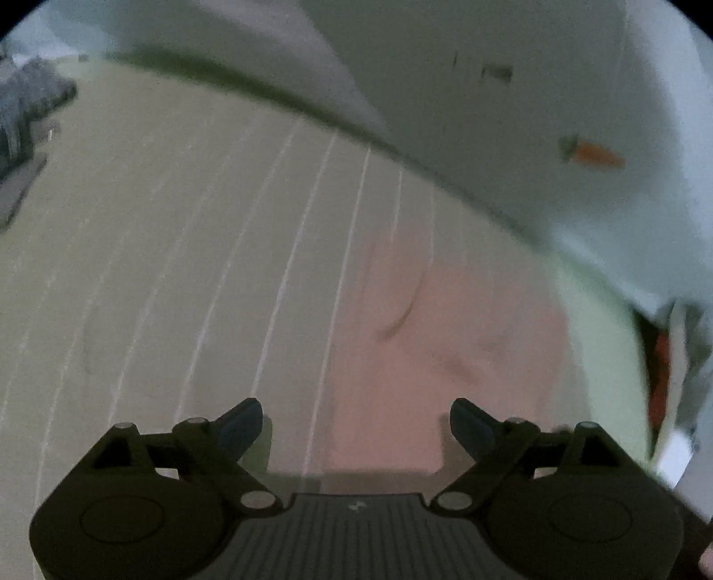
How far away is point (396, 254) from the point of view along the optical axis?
26.5cm

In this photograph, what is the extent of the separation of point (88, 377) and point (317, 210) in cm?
19.8

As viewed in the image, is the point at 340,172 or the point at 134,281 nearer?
the point at 134,281

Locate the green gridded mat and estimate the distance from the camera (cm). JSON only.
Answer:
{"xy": [178, 267], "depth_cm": 18.4}

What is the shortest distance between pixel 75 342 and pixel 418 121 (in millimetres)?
344

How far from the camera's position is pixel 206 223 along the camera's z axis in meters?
0.20

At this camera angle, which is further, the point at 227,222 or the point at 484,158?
the point at 484,158

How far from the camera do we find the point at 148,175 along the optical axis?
0.638 feet

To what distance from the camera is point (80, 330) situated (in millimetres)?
143

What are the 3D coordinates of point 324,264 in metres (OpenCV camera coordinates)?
(-0.023, -0.042, 0.231)

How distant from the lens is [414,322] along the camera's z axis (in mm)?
245

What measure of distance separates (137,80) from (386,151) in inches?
11.40

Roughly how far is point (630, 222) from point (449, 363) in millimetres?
334

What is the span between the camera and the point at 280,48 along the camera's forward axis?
22.9cm

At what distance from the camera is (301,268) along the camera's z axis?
221 millimetres

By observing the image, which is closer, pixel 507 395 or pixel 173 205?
pixel 173 205

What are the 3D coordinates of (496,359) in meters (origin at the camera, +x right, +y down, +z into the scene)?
(0.120, 0.031, 0.271)

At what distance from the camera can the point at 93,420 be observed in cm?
13.1

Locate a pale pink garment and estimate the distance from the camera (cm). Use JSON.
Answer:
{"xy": [445, 348], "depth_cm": 24.9}
